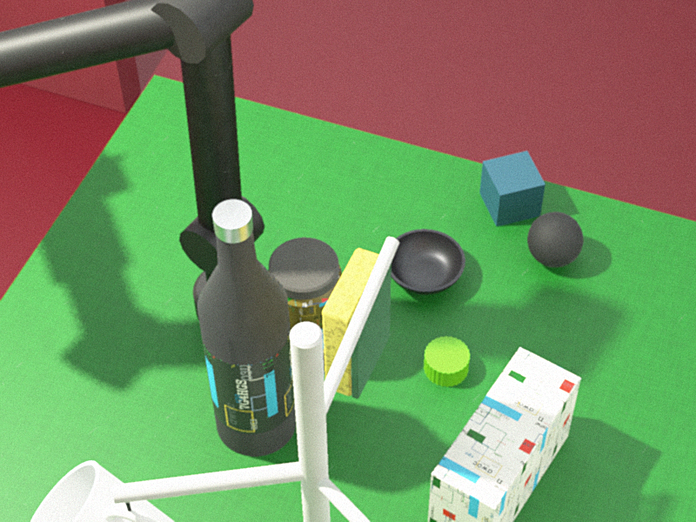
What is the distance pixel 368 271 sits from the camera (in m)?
1.043

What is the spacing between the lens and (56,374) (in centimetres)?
131.5

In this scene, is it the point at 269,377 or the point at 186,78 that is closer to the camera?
the point at 186,78

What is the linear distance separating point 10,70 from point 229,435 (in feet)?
1.276

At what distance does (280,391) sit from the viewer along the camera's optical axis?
119.2 centimetres

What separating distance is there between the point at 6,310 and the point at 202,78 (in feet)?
1.354

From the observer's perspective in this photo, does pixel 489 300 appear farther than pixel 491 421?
Yes

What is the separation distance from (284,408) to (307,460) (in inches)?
9.23

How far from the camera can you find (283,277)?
4.030 feet

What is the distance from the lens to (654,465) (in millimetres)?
1246

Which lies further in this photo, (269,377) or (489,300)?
(489,300)

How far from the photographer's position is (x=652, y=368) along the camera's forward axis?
1.313 metres

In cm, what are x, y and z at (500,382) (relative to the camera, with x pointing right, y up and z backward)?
(13.4, -10.6, -118.6)

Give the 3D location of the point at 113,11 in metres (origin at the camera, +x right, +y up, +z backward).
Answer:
(-0.182, 0.193, -1.048)

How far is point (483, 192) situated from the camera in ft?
4.737

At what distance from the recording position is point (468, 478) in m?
1.127

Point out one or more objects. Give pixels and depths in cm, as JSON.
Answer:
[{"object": "bowl", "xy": [427, 262], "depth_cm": 139.3}, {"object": "sponge", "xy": [344, 316], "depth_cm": 101.6}]

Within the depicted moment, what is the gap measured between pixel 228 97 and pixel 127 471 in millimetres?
371
